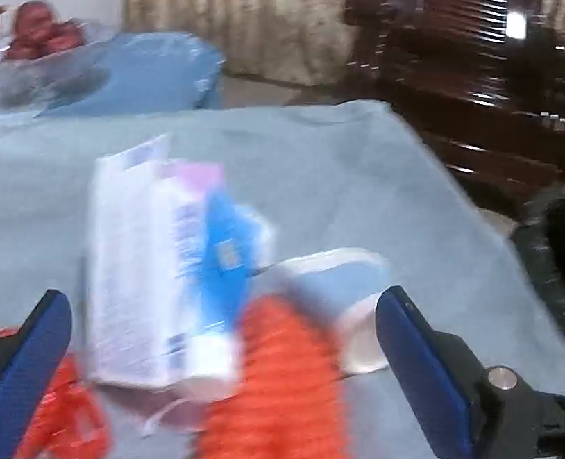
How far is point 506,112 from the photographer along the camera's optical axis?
3.786 ft

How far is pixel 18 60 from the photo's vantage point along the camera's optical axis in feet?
1.70

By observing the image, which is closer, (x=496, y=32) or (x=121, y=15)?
(x=496, y=32)

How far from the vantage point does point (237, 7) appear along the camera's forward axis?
2.05m

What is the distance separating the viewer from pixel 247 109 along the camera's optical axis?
1.639 ft

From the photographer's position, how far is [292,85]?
7.126 feet

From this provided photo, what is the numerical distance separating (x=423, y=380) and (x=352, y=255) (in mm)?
193

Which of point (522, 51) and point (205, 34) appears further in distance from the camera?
point (205, 34)

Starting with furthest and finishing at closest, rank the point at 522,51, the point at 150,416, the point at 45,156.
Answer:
1. the point at 522,51
2. the point at 45,156
3. the point at 150,416

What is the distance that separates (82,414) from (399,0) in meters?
1.85

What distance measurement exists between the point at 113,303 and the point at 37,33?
0.52 meters

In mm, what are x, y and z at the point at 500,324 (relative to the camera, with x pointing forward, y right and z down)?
(281, 162, 74)

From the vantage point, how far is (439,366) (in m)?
0.09

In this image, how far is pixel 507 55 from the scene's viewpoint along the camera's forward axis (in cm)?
149.9

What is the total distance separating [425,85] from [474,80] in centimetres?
30.0

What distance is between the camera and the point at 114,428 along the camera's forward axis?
0.668ft

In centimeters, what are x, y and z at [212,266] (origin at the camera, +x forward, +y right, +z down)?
(22.2, -3.7, 2.0)

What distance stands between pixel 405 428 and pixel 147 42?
93.2cm

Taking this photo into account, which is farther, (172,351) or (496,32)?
(496,32)

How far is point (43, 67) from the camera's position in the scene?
49.1cm

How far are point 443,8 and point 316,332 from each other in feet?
5.79

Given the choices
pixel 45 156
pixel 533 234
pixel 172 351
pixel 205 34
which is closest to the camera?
pixel 172 351

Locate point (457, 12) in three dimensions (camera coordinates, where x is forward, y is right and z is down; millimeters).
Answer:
(1528, 774, -877)
